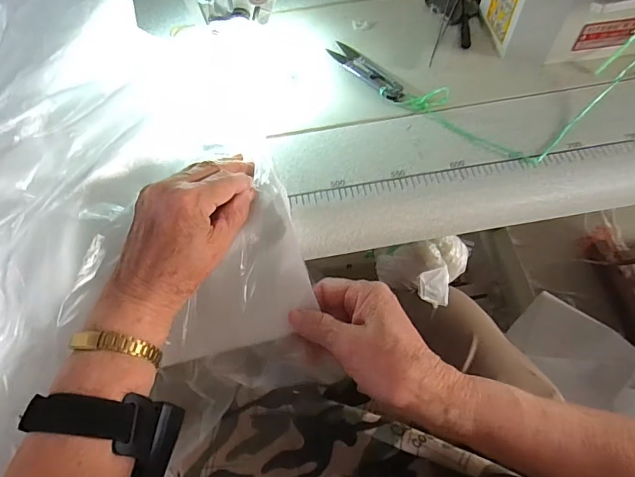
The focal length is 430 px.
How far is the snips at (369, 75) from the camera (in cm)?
41.2
